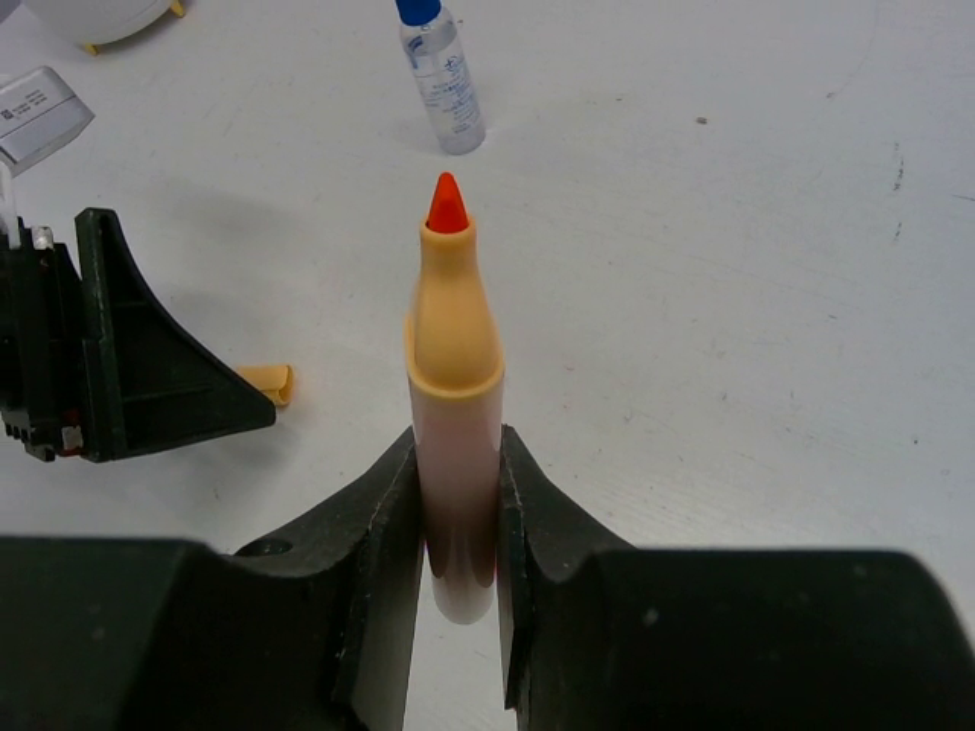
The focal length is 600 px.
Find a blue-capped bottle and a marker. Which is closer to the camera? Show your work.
Blue-capped bottle: pixel (428, 31), depth: about 31.7 cm
Marker: pixel (454, 358), depth: about 8.6 cm
Depths: 8.6 < 31.7
Answer: marker
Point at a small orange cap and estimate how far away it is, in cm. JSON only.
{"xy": [448, 213], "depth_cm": 7.4}
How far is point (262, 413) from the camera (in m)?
0.296
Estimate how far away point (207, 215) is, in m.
0.421
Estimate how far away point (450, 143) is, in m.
0.385
